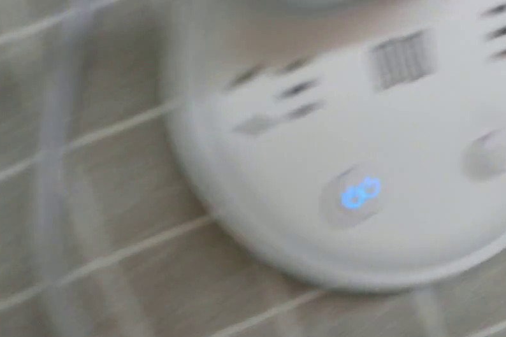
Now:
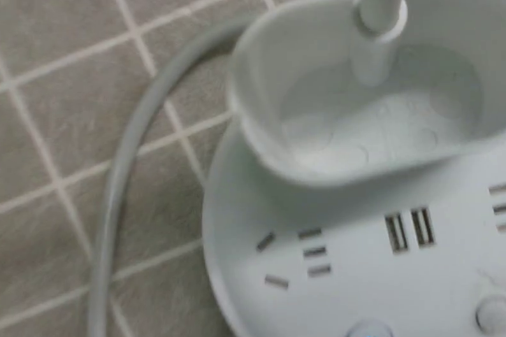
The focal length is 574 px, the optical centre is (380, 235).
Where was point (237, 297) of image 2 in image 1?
[212, 150]
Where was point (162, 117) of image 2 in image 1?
out of view
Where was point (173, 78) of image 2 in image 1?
out of view
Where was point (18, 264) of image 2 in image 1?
out of view
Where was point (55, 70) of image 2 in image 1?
out of view
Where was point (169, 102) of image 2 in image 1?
out of view
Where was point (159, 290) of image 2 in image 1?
[125, 157]
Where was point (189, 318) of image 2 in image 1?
[158, 189]
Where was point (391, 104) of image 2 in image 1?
out of view
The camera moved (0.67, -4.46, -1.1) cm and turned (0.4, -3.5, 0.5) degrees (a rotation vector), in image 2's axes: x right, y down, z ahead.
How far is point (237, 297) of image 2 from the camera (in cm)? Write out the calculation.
In image 1: (212, 150)
Lens distortion: small
Corrected for the turn = (212, 150) rotated by (-0.4, 3.5, -0.5) degrees = (249, 157)
Disparity in y = 157 - 297 = -140 px
Pixels from centre = 157 - 235 = -78 px
Depth = (focal length * move down - pixels from centre * move ahead) / disparity = (574 * (-4.46) - (-78) * (-1.1)) / (-140) = (-2560.04 - 85.8) / (-140) = -2645.84 / (-140) = 18.9 cm
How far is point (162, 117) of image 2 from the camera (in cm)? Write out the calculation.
In image 1: out of view, so can't triangulate
Depth by eye: about 20.7 cm
